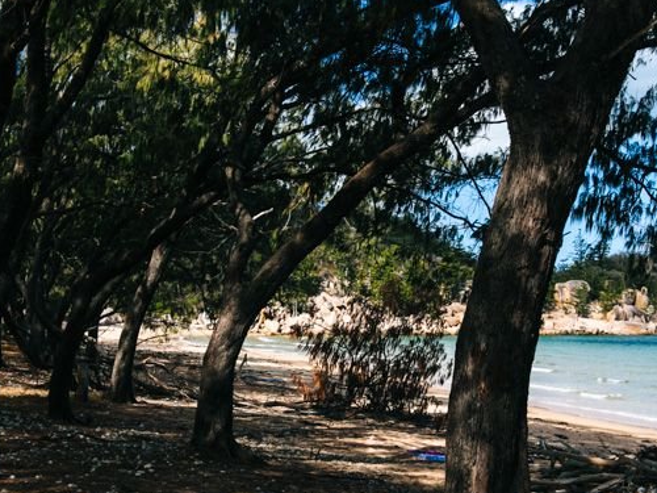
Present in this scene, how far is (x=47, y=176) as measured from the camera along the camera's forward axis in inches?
525

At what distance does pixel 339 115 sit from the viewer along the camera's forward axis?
1000 cm

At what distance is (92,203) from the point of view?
1339cm

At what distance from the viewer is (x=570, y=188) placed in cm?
550

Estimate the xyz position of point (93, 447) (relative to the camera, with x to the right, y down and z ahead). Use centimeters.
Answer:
(-250, 215, 1001)

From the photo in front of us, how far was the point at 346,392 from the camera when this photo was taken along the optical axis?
17889mm

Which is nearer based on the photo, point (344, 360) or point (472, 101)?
point (472, 101)

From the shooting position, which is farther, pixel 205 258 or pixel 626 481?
pixel 205 258

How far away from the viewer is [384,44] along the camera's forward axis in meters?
9.15

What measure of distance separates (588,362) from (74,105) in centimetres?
4709

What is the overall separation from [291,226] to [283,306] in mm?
6915

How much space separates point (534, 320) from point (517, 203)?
690 millimetres

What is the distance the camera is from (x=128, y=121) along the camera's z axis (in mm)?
13665

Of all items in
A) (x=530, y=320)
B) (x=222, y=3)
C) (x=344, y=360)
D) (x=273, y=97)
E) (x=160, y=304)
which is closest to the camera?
(x=530, y=320)

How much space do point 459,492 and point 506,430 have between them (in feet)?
1.57

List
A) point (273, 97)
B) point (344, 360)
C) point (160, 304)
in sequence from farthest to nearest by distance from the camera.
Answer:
1. point (160, 304)
2. point (344, 360)
3. point (273, 97)

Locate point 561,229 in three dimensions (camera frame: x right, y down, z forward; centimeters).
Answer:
(137, -10, 552)

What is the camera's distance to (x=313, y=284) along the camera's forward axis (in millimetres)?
19915

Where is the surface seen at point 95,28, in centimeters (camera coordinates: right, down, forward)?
(-250, -233, 1025)

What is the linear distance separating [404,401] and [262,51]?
977 centimetres

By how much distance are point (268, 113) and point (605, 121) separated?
5332mm

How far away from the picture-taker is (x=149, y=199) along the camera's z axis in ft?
43.7

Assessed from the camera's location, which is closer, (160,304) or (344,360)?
(344,360)
